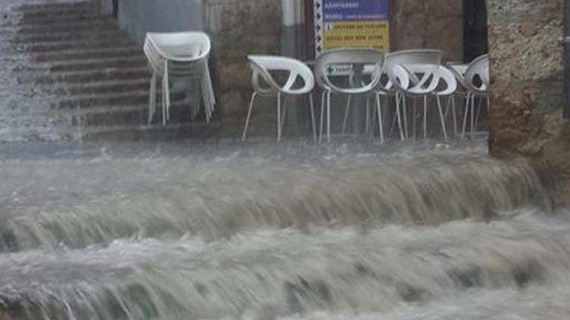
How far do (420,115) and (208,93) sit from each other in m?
1.90

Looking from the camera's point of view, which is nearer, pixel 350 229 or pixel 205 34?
pixel 350 229

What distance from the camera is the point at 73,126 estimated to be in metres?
18.7

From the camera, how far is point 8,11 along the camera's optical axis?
27.1m

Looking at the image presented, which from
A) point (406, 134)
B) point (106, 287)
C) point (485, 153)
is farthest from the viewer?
point (406, 134)

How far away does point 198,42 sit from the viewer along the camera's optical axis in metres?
18.2

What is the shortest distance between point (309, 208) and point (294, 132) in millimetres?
10009

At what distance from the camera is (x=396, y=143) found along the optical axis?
14.9 metres

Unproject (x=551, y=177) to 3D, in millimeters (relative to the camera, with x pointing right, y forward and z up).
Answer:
(1137, 9299, -76)

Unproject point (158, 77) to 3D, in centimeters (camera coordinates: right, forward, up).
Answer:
(-108, 1853, 70)

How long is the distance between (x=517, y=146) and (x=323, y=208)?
1.69m

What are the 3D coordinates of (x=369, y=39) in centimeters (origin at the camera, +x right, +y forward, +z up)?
(75, 1952, 109)

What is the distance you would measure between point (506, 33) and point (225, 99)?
994cm

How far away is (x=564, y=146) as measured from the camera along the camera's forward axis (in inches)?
365

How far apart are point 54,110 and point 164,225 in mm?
12295

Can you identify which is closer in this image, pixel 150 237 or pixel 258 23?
pixel 150 237

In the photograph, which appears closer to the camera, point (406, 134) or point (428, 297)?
point (428, 297)

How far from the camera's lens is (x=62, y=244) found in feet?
23.6

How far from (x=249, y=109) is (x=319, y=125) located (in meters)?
0.71

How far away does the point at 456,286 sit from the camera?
6673mm

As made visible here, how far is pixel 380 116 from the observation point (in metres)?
16.7

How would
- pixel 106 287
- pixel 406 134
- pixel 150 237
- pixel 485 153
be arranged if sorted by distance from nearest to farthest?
pixel 106 287
pixel 150 237
pixel 485 153
pixel 406 134

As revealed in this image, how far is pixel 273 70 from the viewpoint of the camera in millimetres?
18094
